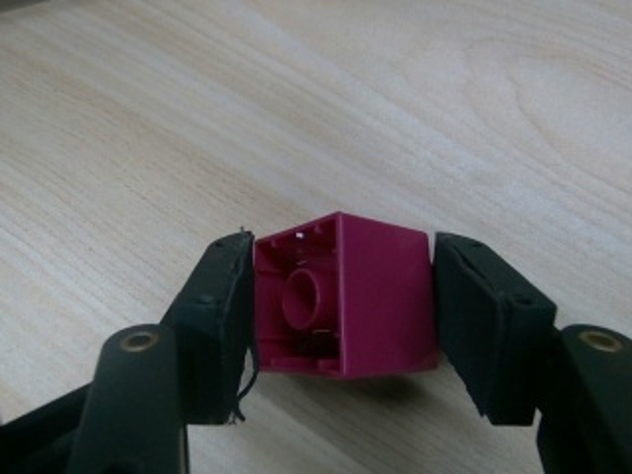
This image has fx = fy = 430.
Tell me if the surface at <83, 107> is farther away than the surface at <338, 236>. Return a boolean.
True

Which is closer to the camera if you compare the surface at <285, 192> and the surface at <394, 257>?
The surface at <394, 257>, I think.

Need depth of the surface at <322, 28> from the camera.
Estimated at 13.2 centimeters.

How far is the surface at <338, 236> away from the surface at <6, 89>?
It comes to 12.3 centimeters.

What's the depth to the surface at <232, 56>?
I'd say 13.1 centimeters.

Need depth of the surface at <6, 89> from the camera.
Its depth is about 13.2 centimeters.

I want to know how far the surface at <232, 56> is from the surface at <394, 257>.
It comes to 8.5 centimeters.

